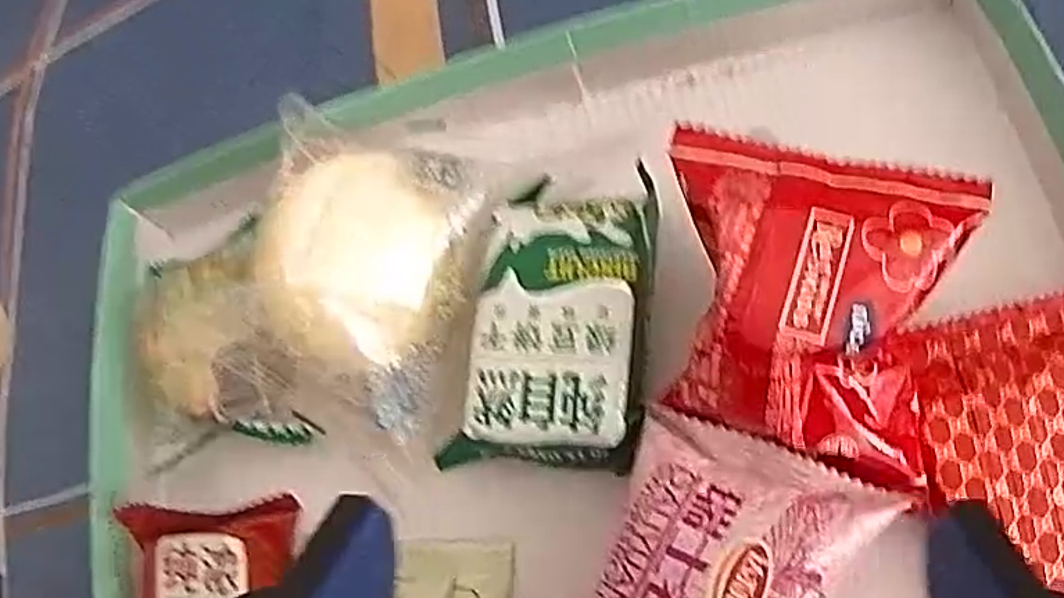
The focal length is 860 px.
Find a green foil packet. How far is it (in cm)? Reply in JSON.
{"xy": [556, 340], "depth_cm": 20.2}
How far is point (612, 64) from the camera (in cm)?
25.0
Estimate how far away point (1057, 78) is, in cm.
20.1
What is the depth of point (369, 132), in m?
0.25
